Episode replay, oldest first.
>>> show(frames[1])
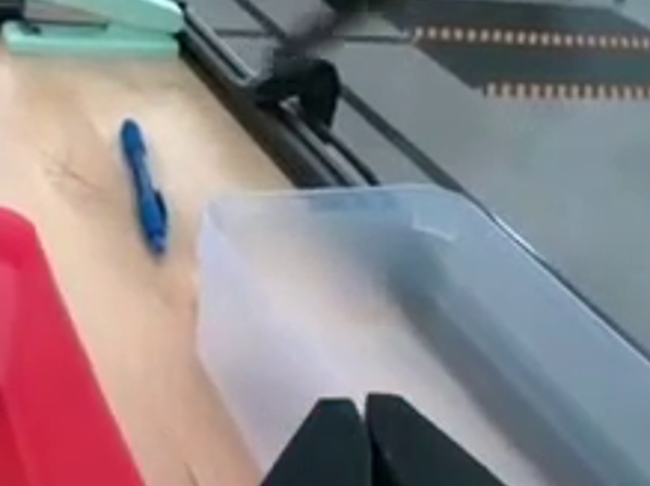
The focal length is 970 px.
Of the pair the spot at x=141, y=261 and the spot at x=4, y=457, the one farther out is the spot at x=141, y=261.
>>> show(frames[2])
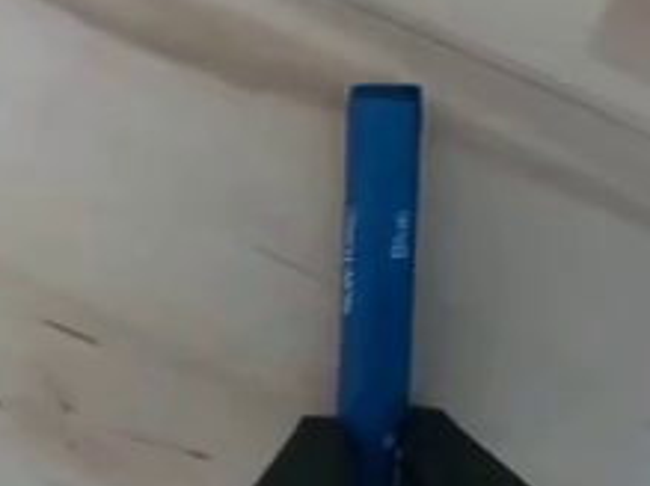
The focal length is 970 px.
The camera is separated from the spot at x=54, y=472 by 0.11m.
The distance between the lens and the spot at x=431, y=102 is 0.11m.
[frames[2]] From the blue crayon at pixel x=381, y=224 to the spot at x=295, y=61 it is 0.02m.
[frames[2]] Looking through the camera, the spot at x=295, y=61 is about 0.10m away.
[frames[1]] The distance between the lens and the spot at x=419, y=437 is 0.10m.
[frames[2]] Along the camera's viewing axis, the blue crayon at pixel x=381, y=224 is 0.10m out.
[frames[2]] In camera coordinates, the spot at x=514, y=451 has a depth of 0.11m.
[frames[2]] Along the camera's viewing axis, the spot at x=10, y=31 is 0.10m out.
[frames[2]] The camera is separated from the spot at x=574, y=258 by 0.11m.
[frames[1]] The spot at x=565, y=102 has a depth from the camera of 3.34m.
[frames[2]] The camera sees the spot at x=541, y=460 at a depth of 0.11m.
